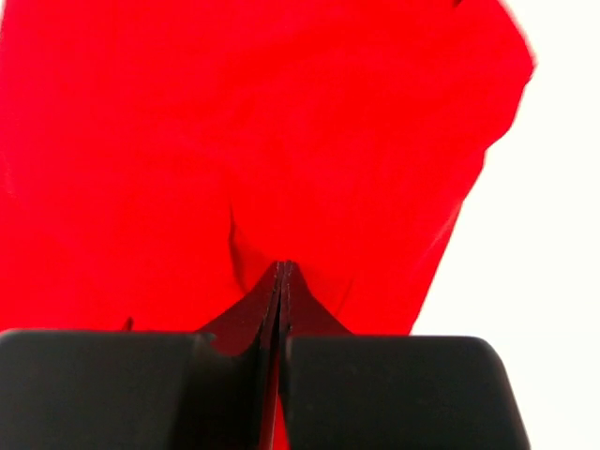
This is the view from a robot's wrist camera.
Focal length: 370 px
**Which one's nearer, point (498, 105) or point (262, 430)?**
The nearer to the camera, of point (498, 105) and point (262, 430), is point (262, 430).

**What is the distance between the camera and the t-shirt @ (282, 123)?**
The distance between the camera and the t-shirt @ (282, 123) comes out to 7.5 inches.

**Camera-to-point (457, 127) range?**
The distance between the camera and point (457, 127) comes out to 7.6 inches.

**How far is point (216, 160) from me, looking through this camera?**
By my estimate, point (216, 160) is 7.4 inches from the camera.

